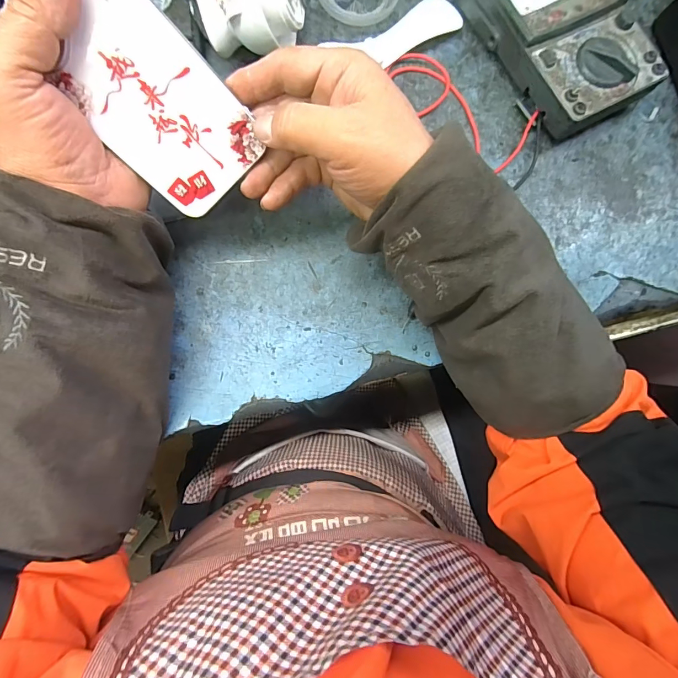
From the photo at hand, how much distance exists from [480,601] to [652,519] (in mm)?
112

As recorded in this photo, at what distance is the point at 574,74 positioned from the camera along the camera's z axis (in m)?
0.333

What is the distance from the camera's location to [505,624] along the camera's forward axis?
0.720ft

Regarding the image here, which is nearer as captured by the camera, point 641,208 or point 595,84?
point 595,84

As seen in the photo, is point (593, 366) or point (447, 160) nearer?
point (447, 160)

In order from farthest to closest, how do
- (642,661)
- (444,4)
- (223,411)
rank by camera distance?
(444,4) > (223,411) > (642,661)

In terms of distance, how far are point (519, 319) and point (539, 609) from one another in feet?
0.573

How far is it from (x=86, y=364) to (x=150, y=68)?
17.6 centimetres

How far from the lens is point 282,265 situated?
34.1cm

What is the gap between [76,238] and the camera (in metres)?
0.217

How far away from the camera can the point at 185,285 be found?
332 mm

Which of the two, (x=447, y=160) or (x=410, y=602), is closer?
(x=410, y=602)

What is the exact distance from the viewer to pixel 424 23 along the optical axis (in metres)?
0.352

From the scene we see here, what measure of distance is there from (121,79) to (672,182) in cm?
47.6

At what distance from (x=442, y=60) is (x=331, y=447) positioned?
1.357 feet

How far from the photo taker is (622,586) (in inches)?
9.08

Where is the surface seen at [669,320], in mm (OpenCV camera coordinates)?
(336, -20, 399)

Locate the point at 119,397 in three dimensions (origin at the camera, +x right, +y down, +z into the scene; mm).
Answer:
(-144, 38, 263)

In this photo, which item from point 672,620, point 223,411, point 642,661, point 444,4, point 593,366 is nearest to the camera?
point 642,661

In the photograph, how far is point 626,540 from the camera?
0.787 ft

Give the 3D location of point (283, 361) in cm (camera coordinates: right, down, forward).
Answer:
(-4.6, 1.8, 33.2)

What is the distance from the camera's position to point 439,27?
0.356 m

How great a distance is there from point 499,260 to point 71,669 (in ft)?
1.012
